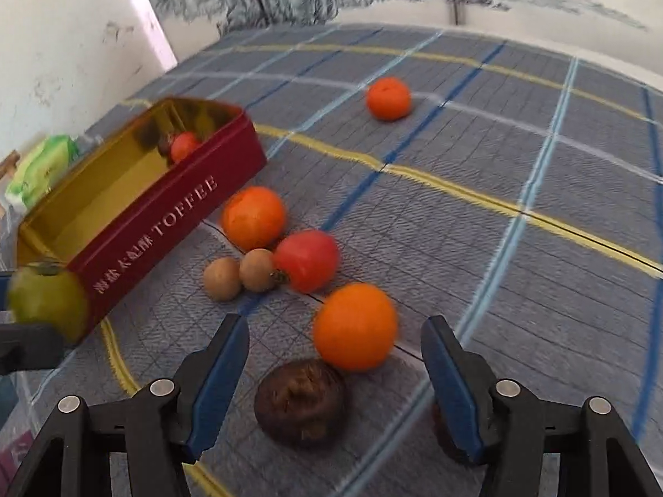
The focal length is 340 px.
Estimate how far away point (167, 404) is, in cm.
6.8
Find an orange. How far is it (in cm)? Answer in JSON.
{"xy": [354, 326], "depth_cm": 13.3}
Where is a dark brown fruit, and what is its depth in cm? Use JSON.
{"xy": [302, 396], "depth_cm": 12.3}
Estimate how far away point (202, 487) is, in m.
0.118
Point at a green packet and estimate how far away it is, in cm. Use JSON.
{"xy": [60, 152], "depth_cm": 38.4}
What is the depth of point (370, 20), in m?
0.648
